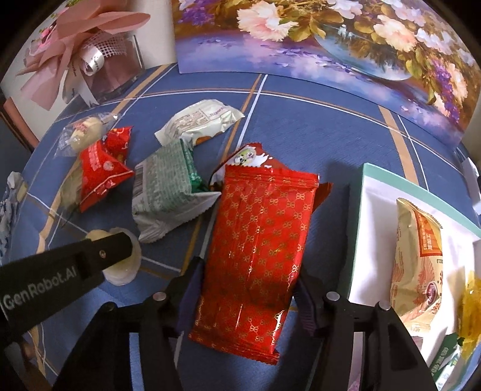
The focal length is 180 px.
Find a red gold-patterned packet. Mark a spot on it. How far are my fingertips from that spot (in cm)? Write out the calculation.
Where the fingertips would meet: at (244, 262), depth: about 12.9 cm
Red gold-patterned packet: at (261, 228), depth: about 10.1 cm
Ahead = object depth - fingertip depth = 10.1 - 12.9 = -2.8 cm
Right of the fingertips: about 0.9 cm
Down from the fingertips: about -2.7 cm
Straight-line distance = sqrt(ahead^2 + right^2 + down^2) = sqrt((-2.8)^2 + 0.9^2 + (-2.7)^2) = 4.0 cm
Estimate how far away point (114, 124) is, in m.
0.21
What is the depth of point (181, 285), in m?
0.08
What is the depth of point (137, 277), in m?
0.12
